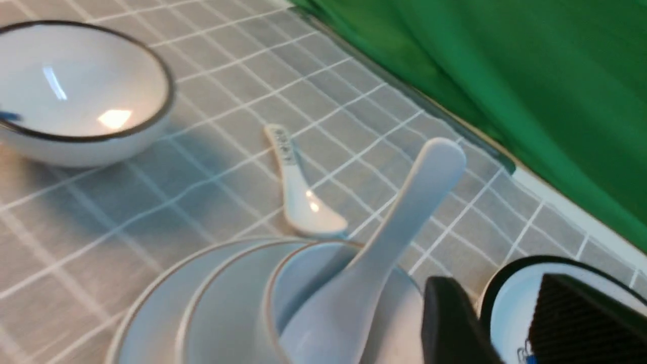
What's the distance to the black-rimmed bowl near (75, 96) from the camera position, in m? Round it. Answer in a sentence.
From where the picture was taken, the black-rimmed bowl near (75, 96) is about 0.29 meters away.
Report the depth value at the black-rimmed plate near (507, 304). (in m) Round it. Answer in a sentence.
The black-rimmed plate near (507, 304) sits 0.32 meters from the camera.
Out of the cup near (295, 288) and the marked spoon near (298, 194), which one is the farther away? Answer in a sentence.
From the camera's viewpoint, the farther of the cup near (295, 288) and the marked spoon near (298, 194) is the marked spoon.
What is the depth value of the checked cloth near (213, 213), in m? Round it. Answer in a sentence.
From the lens, the checked cloth near (213, 213) is about 0.30 meters away.
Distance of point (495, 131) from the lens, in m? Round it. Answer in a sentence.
From where the picture was taken, point (495, 131) is about 0.46 meters away.
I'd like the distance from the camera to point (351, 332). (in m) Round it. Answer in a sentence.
The distance between the lens and point (351, 332) is 0.21 meters.
